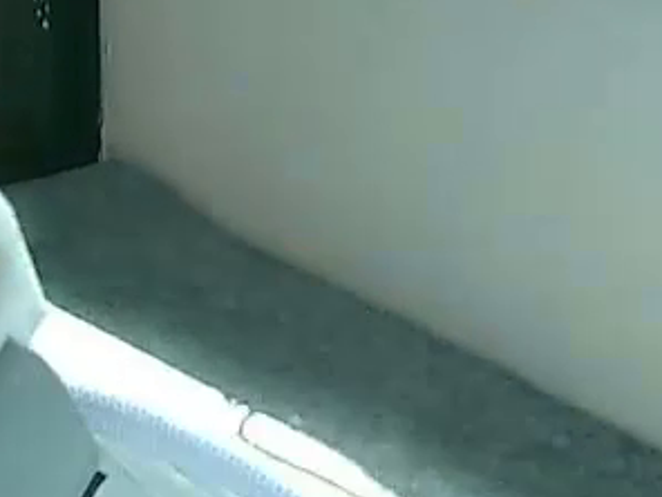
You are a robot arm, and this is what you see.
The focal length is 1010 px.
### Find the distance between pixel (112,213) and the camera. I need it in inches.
27.5 inches

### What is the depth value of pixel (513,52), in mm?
521 millimeters

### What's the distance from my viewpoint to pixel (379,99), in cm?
59.0 centimeters

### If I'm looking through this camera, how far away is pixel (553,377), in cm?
54.1 centimeters

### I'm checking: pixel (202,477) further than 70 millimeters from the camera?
yep

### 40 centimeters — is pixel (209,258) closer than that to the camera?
nope

